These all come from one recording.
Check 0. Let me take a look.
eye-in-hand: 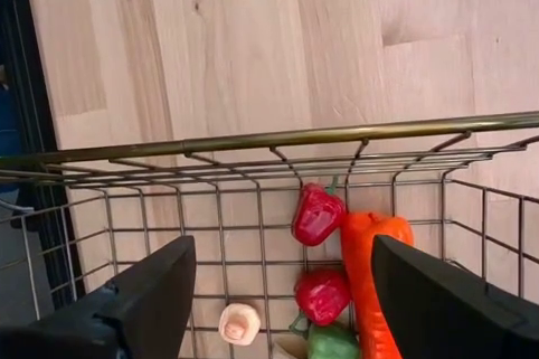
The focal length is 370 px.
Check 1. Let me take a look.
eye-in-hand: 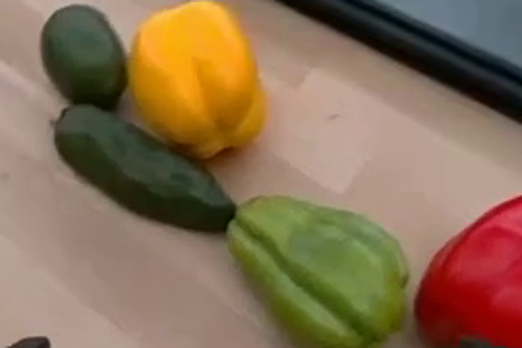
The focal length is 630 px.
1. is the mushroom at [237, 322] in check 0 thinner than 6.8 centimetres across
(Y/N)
Y
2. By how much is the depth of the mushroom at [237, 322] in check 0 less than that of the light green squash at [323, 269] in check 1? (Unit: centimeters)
4.4
